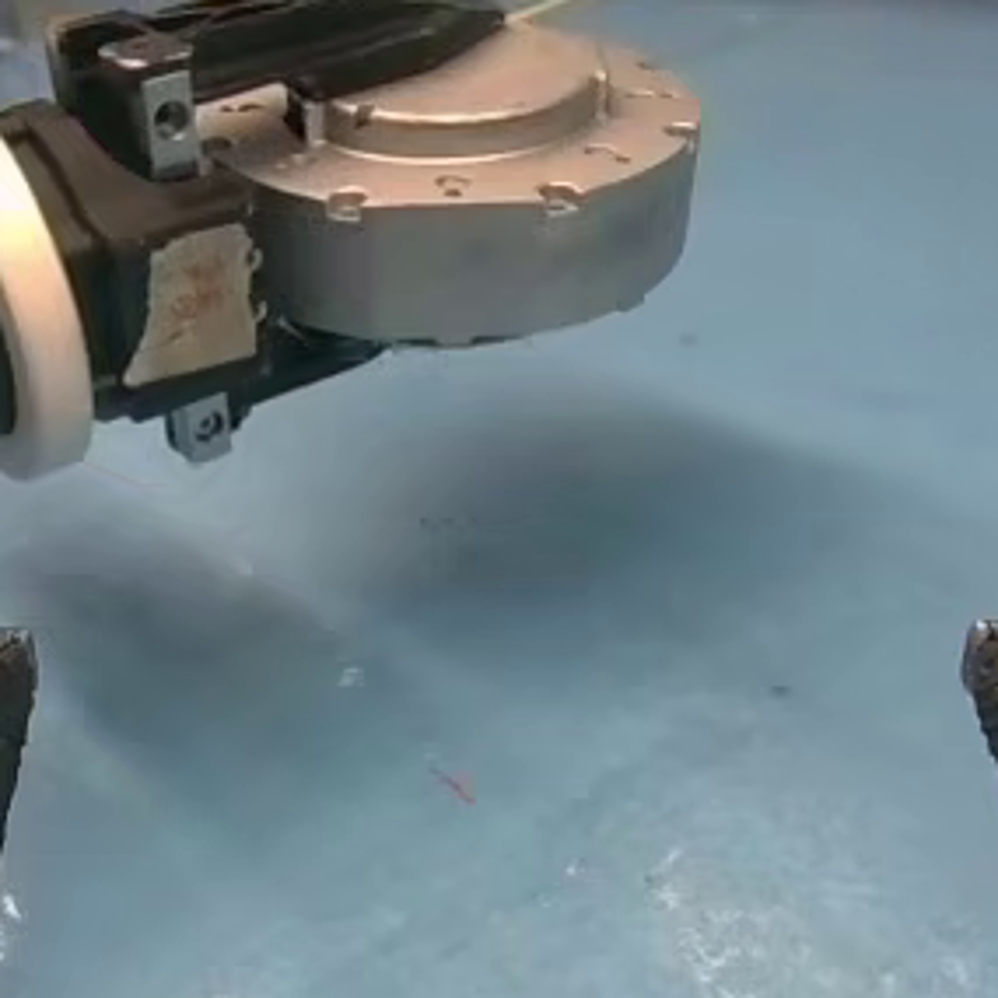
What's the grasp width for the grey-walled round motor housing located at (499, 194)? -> ~5.0cm
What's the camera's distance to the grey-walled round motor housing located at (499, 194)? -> ~22.2cm
